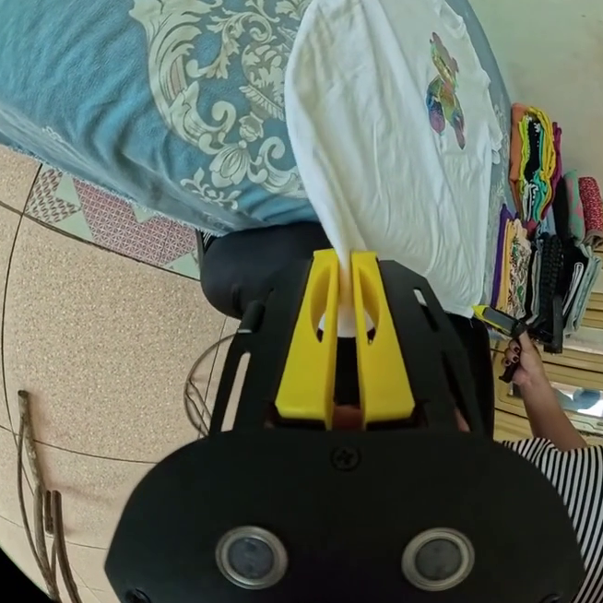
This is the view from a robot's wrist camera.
| measured depth of the point at (209, 355) (inches) | 36 |
| the point at (280, 349) depth (from camera) (inches) | 3 |
| z offset the point at (509, 402) from the point at (471, 53) (inches) | 43 |
| the point at (473, 187) vs the point at (258, 59) closest | point at (258, 59) |
| the point at (461, 57) distance from lens (inches) | 16 |
| Euclidean distance the point at (461, 57) to the point at (258, 59) (inches) | 26 |
